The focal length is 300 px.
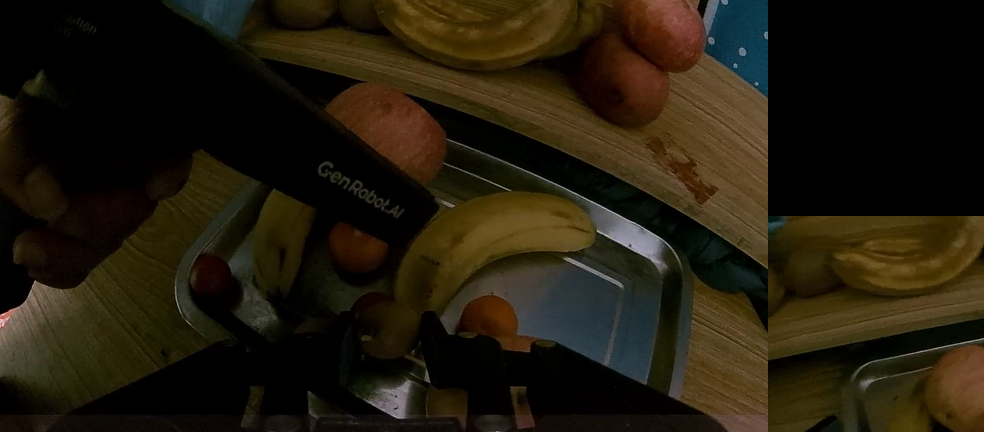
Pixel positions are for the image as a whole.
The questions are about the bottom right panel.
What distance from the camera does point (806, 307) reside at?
26.4 cm

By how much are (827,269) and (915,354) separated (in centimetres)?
11.0

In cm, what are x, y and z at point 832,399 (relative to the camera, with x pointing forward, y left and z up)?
(26.4, 4.2, -6.9)

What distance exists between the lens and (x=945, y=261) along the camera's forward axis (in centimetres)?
23.9

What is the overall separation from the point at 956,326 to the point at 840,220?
5.92 inches

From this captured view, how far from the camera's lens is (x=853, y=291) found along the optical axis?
0.897 ft

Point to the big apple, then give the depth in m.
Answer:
(970, 391), 0.168 m

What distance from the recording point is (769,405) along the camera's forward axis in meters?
0.266

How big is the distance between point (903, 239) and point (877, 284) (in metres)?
0.062

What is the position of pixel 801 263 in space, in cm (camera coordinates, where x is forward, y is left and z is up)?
(25.1, 6.7, 5.4)

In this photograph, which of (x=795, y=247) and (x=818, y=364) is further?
(x=818, y=364)

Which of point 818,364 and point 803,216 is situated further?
point 818,364

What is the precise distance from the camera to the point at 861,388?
0.831ft

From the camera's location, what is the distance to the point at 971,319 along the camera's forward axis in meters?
0.250

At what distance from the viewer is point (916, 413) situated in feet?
0.672

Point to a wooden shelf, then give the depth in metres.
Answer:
[883, 316], 0.246 metres

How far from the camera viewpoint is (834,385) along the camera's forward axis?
27.6 centimetres

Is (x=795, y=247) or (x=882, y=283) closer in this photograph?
(x=882, y=283)

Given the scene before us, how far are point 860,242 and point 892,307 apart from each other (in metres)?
0.067
